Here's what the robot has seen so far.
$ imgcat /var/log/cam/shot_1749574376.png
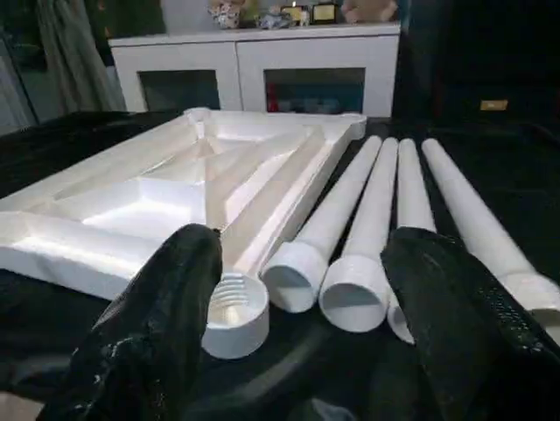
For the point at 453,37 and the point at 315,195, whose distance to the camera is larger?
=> point at 453,37
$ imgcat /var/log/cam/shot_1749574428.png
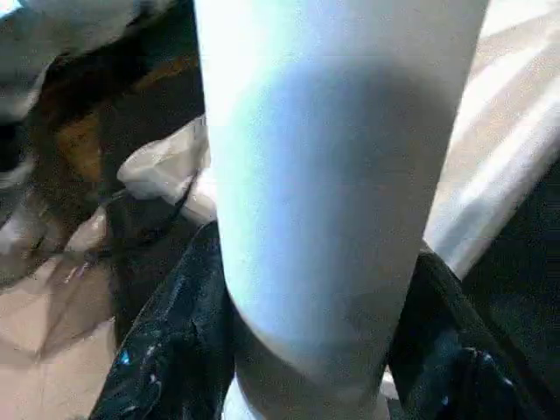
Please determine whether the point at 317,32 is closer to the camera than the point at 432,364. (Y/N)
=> Y
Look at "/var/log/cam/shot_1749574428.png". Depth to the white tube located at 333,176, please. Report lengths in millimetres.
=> 49
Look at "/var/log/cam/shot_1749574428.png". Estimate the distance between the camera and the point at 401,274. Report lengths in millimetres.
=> 62
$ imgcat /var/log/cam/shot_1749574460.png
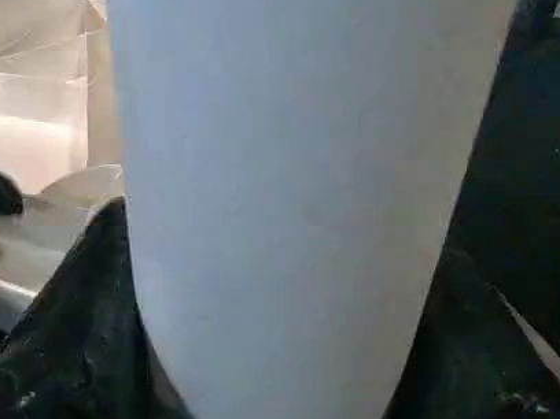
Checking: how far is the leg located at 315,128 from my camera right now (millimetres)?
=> 49
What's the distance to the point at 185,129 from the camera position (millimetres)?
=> 51
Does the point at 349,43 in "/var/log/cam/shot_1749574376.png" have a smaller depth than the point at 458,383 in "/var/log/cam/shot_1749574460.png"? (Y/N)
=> N
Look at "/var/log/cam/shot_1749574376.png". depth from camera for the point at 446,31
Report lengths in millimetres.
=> 761
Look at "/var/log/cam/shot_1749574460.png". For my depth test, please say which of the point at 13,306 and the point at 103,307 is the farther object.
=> point at 13,306
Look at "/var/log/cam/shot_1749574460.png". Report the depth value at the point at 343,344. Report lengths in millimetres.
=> 64
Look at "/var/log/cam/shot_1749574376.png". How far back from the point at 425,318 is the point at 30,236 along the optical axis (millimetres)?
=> 293
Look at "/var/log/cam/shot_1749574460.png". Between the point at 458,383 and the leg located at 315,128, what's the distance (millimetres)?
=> 37
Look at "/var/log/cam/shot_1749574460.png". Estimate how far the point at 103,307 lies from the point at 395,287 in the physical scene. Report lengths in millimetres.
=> 34
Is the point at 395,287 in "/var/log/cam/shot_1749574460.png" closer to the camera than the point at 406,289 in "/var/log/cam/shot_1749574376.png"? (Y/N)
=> Y
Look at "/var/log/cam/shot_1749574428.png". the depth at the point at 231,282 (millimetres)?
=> 65
